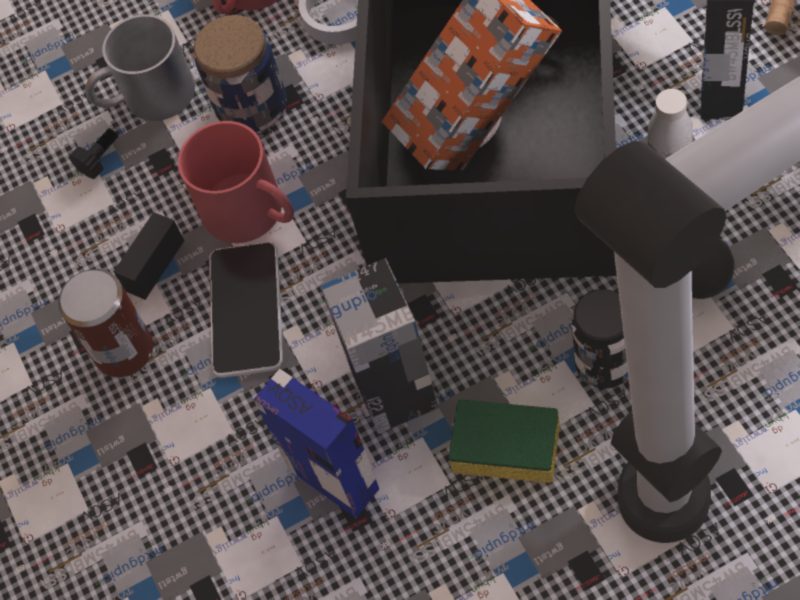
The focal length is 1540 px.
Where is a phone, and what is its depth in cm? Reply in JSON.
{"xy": [245, 310], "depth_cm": 162.7}
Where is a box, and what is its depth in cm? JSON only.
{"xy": [469, 80], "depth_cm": 155.3}
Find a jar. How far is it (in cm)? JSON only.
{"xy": [599, 339], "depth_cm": 144.6}
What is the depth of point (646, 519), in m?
1.429
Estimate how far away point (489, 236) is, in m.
1.537
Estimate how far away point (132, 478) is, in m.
1.559
